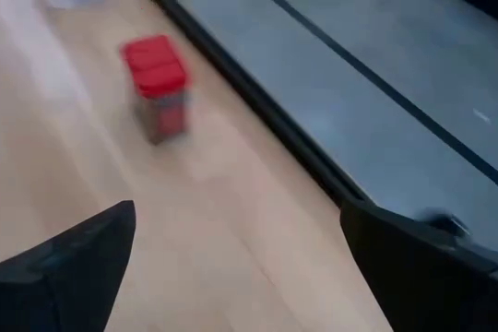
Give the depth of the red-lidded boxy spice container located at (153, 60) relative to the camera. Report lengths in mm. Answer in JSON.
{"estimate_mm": 253}
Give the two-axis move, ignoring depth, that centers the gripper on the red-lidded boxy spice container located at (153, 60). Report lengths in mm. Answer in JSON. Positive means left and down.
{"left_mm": 57, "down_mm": -52}
